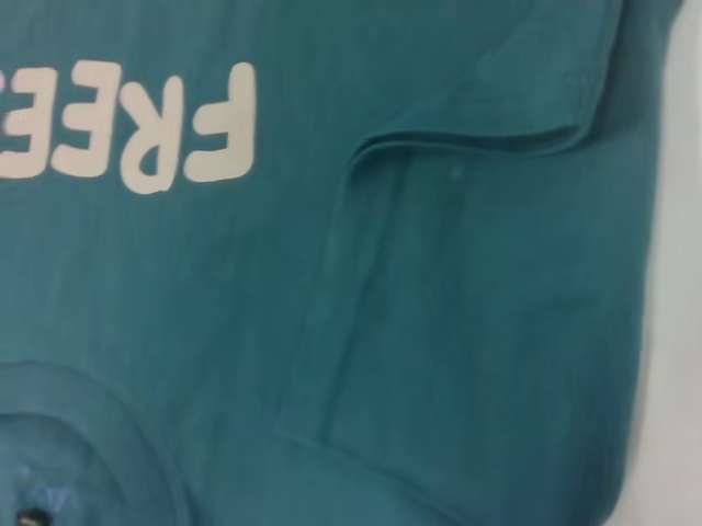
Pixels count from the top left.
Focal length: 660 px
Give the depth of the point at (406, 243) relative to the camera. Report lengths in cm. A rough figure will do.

Somewhere near 27cm.

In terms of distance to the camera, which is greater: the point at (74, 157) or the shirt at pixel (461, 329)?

The more distant is the point at (74, 157).

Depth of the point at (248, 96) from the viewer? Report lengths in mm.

Somewhere near 298mm.

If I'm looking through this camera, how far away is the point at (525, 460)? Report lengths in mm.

Looks like 248mm.

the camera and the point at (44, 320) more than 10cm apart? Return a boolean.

True

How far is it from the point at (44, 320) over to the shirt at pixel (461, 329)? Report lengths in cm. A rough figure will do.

Estimated: 20cm.

